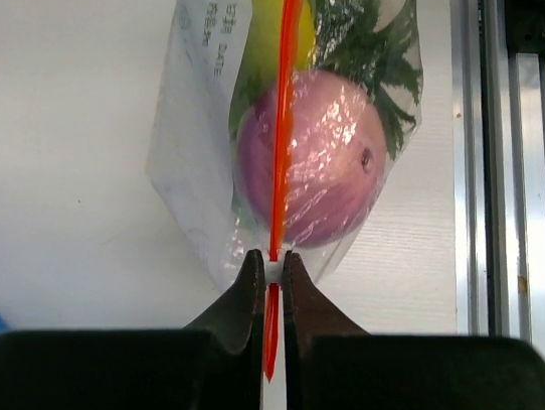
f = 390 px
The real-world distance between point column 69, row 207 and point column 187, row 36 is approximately 254 mm.
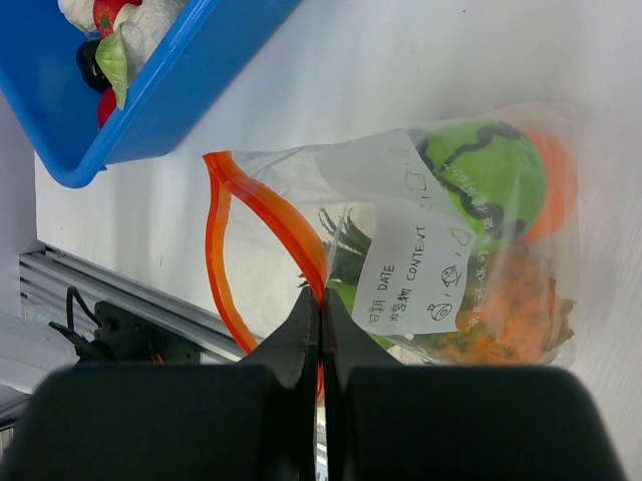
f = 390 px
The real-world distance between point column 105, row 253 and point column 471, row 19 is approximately 542 mm.
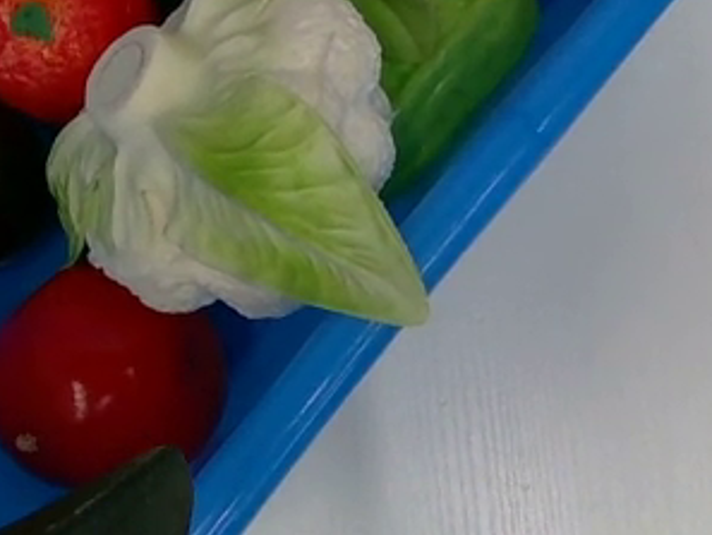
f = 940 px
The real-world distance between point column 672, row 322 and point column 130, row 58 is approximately 233 mm.
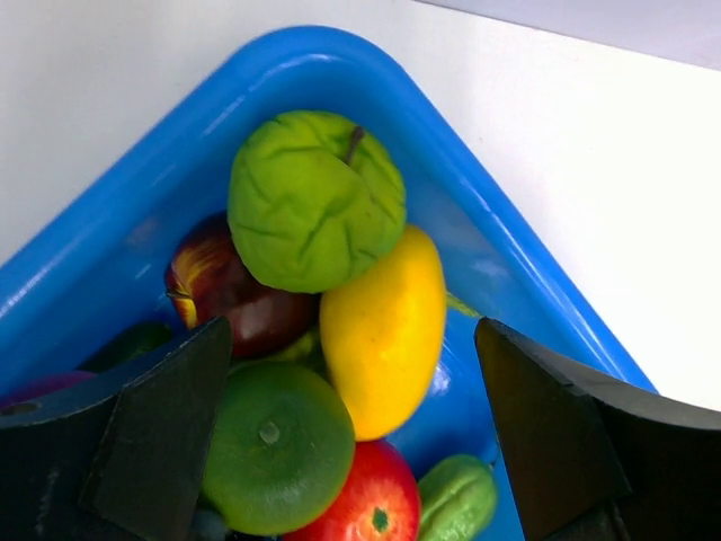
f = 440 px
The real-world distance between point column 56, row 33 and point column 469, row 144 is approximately 251 mm.
